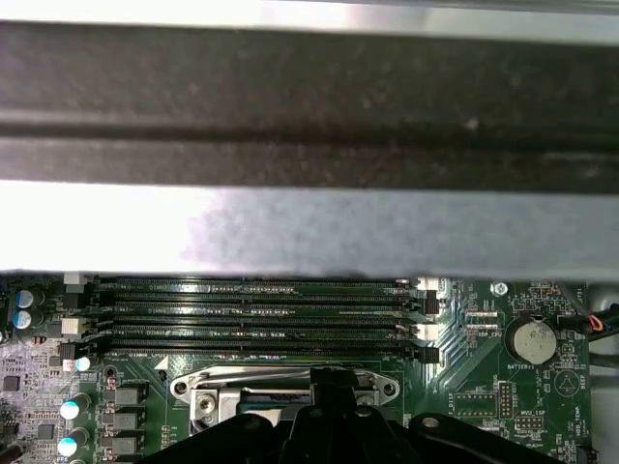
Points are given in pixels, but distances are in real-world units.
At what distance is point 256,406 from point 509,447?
4.28 inches

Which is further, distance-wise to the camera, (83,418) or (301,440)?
(83,418)

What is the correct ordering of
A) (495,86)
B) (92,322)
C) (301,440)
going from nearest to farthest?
(495,86), (301,440), (92,322)

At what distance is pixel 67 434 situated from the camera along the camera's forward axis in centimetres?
16.7

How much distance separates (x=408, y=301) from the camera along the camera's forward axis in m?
0.170

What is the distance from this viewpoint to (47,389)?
6.64 inches

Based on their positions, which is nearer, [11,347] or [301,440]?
[301,440]

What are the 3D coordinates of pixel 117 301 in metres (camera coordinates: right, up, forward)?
(-0.086, -0.029, 0.170)

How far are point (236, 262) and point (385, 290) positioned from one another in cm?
15.3

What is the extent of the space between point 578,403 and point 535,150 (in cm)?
20.2

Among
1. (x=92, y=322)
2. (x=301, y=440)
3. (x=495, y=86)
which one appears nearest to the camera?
(x=495, y=86)

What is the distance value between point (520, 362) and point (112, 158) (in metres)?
0.199

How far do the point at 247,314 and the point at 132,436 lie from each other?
7.1cm

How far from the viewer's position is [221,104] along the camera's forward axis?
28 mm

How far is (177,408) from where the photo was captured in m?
0.170

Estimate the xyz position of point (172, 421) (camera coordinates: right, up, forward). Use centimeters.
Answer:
(-6.1, -8.3, 17.0)

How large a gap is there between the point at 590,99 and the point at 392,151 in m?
0.016

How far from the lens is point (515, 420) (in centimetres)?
17.6

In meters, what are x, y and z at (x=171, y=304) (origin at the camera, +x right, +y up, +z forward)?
(-0.062, -0.030, 0.172)

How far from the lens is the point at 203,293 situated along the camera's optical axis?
0.568 ft

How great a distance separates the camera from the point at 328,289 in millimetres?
175

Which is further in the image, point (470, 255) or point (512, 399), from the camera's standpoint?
point (512, 399)

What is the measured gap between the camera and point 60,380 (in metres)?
0.169
